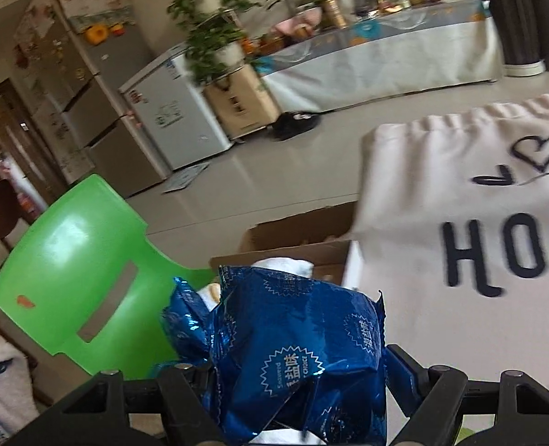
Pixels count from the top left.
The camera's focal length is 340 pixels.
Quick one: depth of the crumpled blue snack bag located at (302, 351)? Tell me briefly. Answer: Looks like 9.3 cm.
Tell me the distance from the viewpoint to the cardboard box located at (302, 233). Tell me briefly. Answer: Close to 84.3 cm.
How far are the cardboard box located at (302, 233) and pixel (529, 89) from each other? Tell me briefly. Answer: Roughly 123.9 cm.
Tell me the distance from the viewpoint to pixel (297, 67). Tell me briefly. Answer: 163.2 cm or so.
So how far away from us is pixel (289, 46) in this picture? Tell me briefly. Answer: The depth is 159.7 cm.
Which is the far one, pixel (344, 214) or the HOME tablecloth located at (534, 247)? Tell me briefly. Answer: Pixel (344, 214), it's more distant.
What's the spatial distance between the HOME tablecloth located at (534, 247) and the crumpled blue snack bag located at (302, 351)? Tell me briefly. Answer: I get 32.2 cm.
